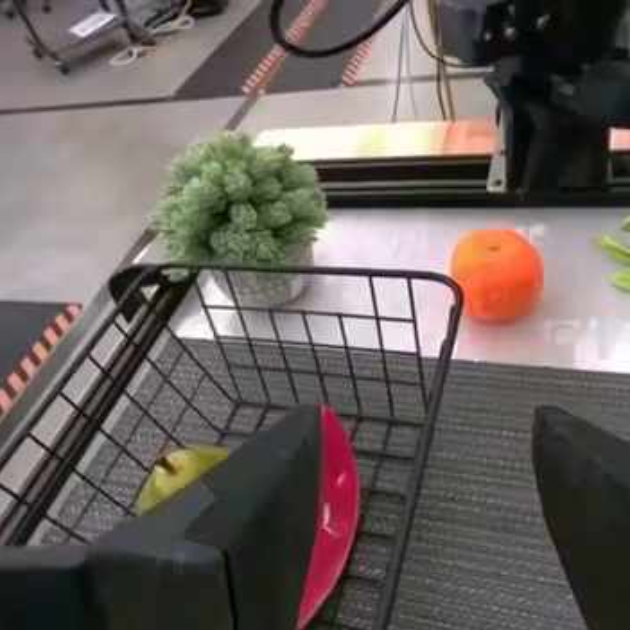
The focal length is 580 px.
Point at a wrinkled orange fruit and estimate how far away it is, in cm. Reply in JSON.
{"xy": [498, 262], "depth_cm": 43.9}
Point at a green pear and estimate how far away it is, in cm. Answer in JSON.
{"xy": [178, 469], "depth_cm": 31.2}
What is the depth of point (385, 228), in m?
0.582
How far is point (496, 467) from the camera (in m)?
0.378
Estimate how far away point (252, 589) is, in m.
0.065
